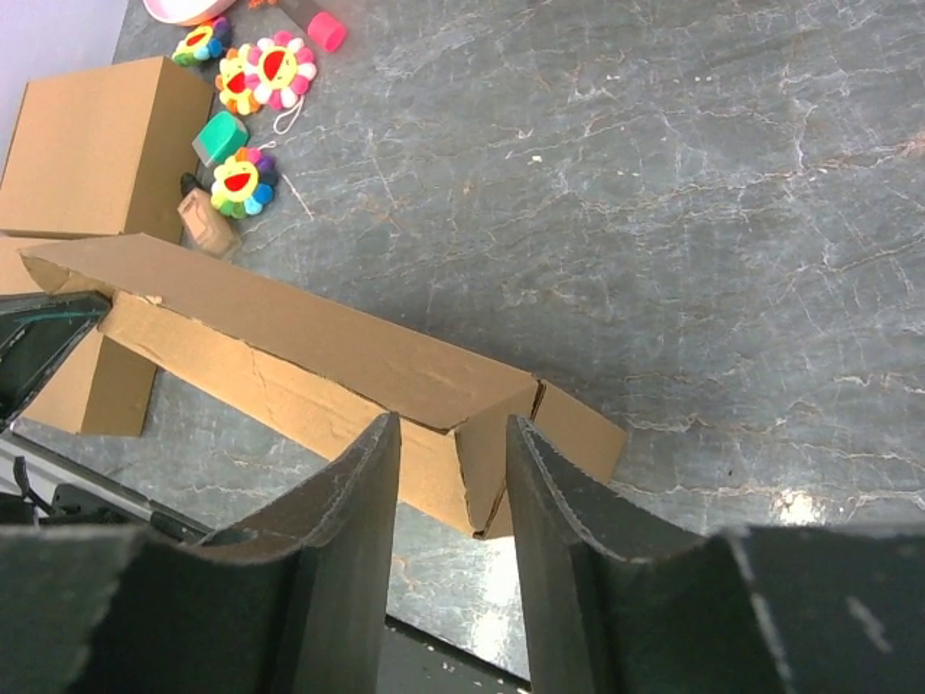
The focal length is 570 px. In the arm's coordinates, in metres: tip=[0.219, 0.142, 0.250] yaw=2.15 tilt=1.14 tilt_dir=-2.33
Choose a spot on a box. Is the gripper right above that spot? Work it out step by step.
Box: at (304, 362)
Going straight down, the gripper lands at: (598, 448)
Error right in the picture ≈ -0.068 m
Error up in the picture ≈ 0.026 m
Picture right, in the arm's axes = (cos(yaw), sin(yaw)) = (cos(2.15), sin(2.15)) = (-0.547, 0.837)
Picture up, in the arm's axes = (-sin(yaw), cos(yaw)) = (-0.837, -0.547)
Move = error right × picture right + error up × picture up = -0.068 × (-0.547, 0.837) + 0.026 × (-0.837, -0.547) = (0.015, -0.071) m
Goal = tip + move = (0.219, 0.142) + (0.015, -0.071) = (0.234, 0.071) m
Length of the move = √(0.015² + (-0.071)²) = 0.073 m
Lined up (within 0.02 m)? 0.073 ≥ 0.02, so no
